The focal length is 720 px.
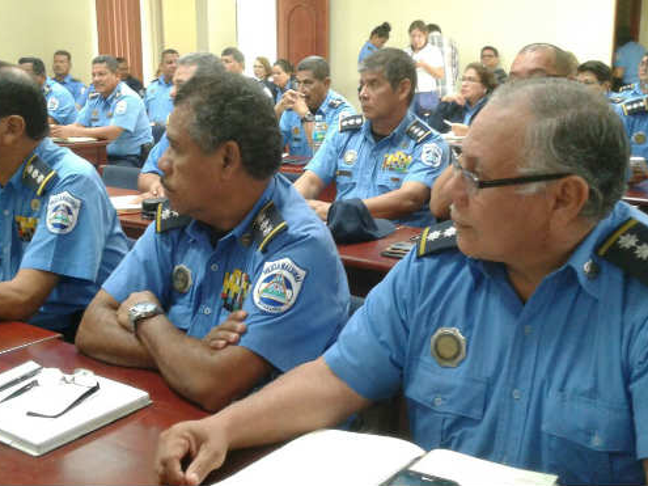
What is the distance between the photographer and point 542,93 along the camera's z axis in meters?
1.13

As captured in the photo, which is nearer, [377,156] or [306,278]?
[306,278]

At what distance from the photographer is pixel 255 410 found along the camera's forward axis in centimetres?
122

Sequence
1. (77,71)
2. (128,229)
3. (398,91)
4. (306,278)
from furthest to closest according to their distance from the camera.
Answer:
(77,71) → (398,91) → (128,229) → (306,278)

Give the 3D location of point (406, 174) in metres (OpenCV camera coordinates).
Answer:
(0.41, -0.34, 3.59)

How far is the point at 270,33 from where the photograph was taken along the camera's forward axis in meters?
11.2

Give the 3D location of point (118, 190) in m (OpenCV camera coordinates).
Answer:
(-1.07, -0.27, 3.74)

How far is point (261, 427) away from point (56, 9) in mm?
11428

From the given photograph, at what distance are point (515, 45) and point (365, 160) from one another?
6.25 meters

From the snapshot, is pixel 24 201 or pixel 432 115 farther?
pixel 432 115

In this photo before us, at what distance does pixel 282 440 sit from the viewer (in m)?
1.24

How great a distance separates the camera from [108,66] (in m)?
6.43

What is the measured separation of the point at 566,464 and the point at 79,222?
1.48 m

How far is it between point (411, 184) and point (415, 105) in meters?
5.99

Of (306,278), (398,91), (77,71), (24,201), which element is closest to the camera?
(306,278)

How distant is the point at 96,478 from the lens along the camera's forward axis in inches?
42.7

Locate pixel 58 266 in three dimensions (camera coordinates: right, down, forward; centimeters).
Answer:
(-75, 7, 203)

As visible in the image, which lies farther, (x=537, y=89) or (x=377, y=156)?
(x=377, y=156)

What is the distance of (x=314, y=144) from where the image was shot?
19.2 ft

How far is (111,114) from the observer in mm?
6349

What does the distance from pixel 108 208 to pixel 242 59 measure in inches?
255

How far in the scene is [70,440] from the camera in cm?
120

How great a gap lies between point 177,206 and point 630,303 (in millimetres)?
1003
